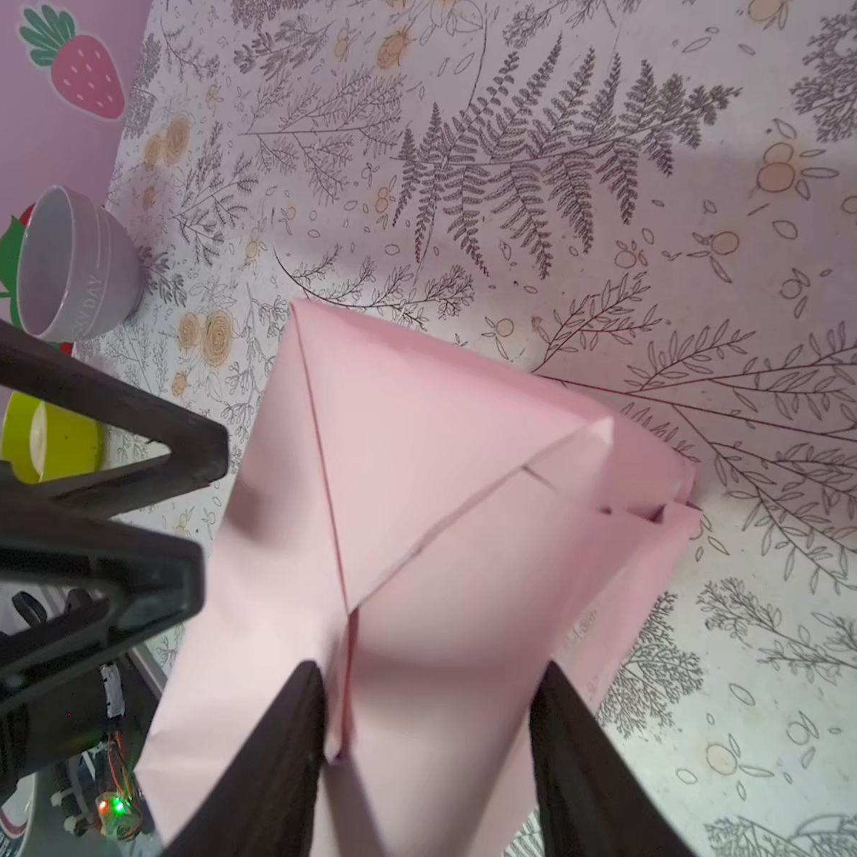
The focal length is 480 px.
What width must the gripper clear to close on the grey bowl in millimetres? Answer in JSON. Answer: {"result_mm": 110}
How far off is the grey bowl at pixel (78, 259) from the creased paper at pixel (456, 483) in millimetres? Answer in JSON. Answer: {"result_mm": 395}
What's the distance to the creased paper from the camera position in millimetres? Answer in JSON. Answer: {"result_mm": 79}
